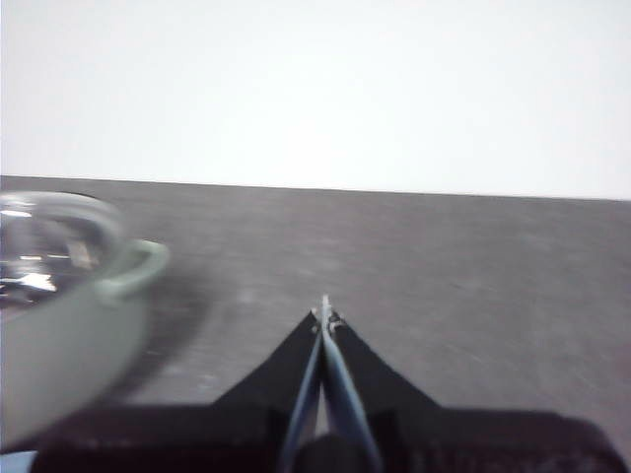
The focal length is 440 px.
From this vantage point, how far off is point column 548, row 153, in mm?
I'd estimate 721 mm.
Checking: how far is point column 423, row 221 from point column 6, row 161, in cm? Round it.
My estimate is 80 cm.
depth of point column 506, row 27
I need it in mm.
Point column 506, row 27 sits about 642 mm away.
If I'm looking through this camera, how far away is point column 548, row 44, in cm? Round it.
That's 64 cm.
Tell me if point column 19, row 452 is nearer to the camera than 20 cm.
no
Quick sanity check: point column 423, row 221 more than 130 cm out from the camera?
no
